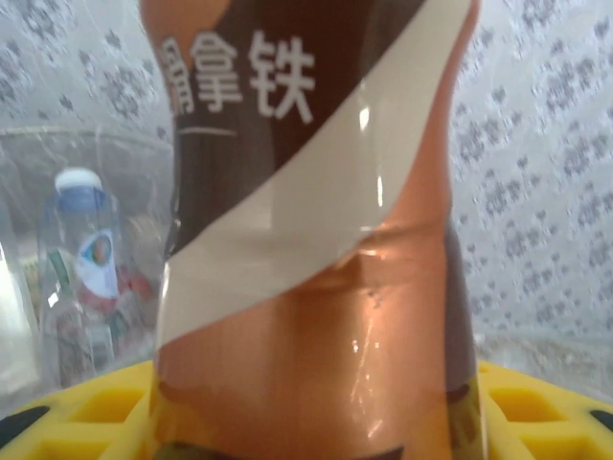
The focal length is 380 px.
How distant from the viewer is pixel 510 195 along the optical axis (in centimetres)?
42.4

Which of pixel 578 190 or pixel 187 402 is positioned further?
pixel 578 190

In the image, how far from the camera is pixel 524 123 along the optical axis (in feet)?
1.194

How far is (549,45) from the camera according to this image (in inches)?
12.46

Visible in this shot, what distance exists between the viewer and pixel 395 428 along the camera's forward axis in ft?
0.186

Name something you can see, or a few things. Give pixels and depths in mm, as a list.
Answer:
- brown-white bottle (315, 240): 62 mm
- blue cap (80, 198): 306 mm

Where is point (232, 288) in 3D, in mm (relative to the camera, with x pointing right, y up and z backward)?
(-13, -9, -60)

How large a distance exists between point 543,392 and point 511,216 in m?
0.426

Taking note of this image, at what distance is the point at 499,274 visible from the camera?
0.512 m

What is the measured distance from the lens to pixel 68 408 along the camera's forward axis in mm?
64

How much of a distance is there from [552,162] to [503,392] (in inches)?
15.88

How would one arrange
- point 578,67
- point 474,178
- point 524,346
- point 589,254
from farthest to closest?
1. point 524,346
2. point 589,254
3. point 474,178
4. point 578,67

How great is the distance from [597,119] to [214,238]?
1.413 feet

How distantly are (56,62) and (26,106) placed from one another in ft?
0.212

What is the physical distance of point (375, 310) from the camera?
6.0cm

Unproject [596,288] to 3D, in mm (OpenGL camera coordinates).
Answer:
(405, -83, -528)

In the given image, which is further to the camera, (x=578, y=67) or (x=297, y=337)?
(x=578, y=67)

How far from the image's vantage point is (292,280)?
60 millimetres
